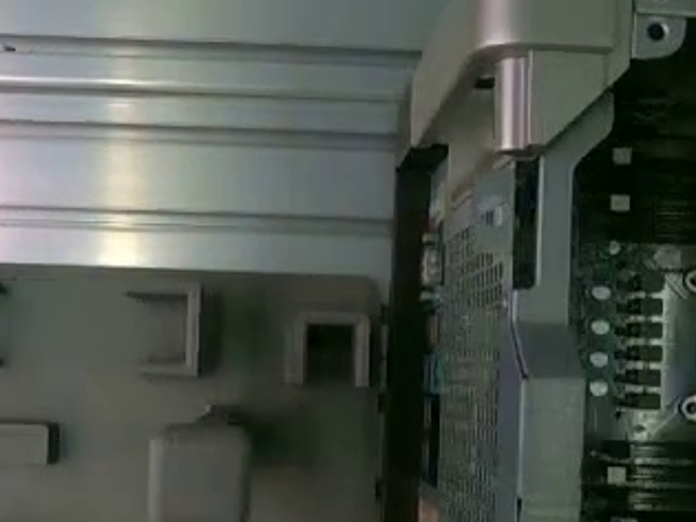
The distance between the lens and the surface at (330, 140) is 40.8cm.
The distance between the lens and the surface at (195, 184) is 40.1cm.
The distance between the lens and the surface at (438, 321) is 36.0cm.
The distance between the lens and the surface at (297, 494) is 38.3cm.
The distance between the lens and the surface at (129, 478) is 37.7cm.
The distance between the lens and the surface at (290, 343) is 35.9cm.
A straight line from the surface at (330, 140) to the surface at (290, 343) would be 10.3cm long.
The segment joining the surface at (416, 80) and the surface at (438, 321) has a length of 9.6cm.
